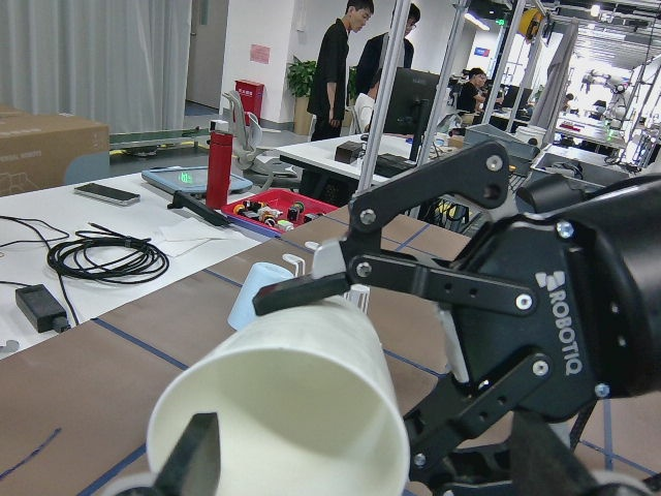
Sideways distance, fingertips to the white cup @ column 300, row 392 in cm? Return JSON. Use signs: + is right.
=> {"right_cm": -2.5}
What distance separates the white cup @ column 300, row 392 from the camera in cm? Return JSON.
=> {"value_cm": 18.0}
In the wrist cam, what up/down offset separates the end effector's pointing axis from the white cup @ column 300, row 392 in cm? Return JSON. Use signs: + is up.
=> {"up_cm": 0.2}
